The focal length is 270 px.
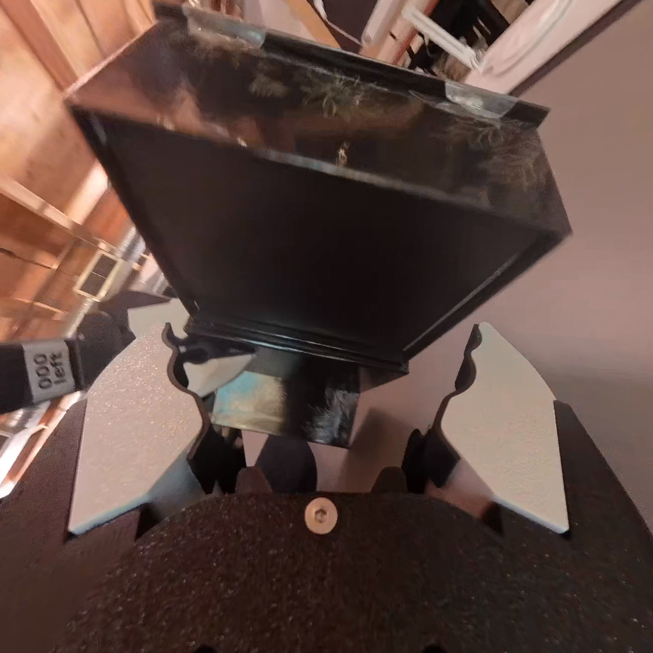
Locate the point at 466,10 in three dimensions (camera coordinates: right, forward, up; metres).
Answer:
(0.653, 1.281, 1.478)

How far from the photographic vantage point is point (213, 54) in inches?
3.21

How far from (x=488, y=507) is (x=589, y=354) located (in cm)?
11.9

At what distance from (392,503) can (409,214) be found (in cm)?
7.5

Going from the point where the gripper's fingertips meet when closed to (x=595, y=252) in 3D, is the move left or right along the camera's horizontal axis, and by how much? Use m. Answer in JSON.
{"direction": "right", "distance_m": 0.149}

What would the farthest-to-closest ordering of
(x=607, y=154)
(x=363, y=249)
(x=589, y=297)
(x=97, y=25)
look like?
(x=97, y=25) → (x=607, y=154) → (x=589, y=297) → (x=363, y=249)

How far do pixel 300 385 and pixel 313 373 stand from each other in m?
0.036

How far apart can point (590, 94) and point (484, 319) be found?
18.8 centimetres

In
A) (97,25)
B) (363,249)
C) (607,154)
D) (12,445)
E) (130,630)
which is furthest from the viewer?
(12,445)

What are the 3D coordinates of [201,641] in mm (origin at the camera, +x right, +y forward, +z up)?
(-17, 37, -43)

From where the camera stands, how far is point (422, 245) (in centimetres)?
9.3

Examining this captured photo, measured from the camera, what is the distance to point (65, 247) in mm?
4127

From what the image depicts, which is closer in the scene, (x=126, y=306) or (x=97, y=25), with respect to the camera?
(x=126, y=306)

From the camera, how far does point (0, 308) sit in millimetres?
3469

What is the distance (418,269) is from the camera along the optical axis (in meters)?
0.103

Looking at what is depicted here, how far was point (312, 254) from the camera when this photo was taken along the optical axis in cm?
10.6

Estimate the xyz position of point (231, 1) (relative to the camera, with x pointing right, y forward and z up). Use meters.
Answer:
(-1.238, 3.568, 4.236)

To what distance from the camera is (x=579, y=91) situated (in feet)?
0.709

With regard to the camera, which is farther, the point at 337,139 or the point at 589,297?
the point at 589,297

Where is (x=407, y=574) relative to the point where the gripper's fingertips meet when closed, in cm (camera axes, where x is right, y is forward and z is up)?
(1.5, -10.2, -4.7)

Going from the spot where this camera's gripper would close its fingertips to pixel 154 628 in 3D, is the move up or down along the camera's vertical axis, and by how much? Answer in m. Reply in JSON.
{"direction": "down", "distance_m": 0.050}

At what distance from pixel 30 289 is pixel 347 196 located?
5757 millimetres

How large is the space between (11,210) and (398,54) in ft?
13.968

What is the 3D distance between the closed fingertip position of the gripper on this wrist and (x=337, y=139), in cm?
8.1

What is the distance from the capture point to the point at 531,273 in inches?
7.03

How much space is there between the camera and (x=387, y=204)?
3.20 inches

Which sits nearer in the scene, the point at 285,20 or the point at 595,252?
the point at 595,252
